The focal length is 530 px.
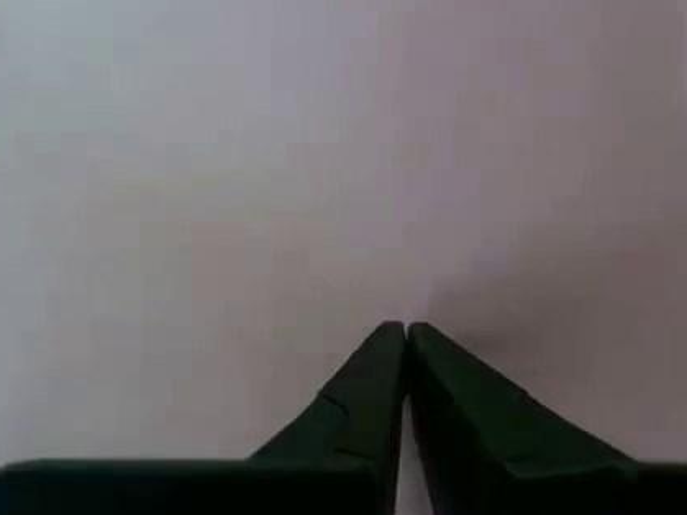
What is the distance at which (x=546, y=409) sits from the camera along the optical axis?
69 millimetres

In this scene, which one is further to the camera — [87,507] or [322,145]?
[322,145]

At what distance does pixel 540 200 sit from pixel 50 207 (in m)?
0.102

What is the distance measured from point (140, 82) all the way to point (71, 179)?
0.083 ft

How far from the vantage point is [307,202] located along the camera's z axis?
111mm

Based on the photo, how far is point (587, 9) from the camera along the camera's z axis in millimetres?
106

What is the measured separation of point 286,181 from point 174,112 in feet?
0.093

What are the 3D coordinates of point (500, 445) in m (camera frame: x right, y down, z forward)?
(0.018, 0.022, 0.060)

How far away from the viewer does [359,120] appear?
11.1 cm

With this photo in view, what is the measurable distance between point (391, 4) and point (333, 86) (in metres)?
0.021

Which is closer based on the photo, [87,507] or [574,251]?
[87,507]

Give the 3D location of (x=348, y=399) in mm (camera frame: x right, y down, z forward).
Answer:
(1, 19, 72)

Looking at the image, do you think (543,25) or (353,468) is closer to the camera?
(353,468)

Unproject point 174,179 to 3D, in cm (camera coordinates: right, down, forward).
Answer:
(-3.6, -1.6, 11.3)

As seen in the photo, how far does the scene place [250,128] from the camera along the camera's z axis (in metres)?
0.112

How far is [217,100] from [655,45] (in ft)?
0.295

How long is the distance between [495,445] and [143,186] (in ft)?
0.287

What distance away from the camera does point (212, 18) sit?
115mm

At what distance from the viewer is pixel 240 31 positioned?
11.4 cm

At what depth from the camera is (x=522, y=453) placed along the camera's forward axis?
58 millimetres

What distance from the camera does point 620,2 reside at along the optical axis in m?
0.105
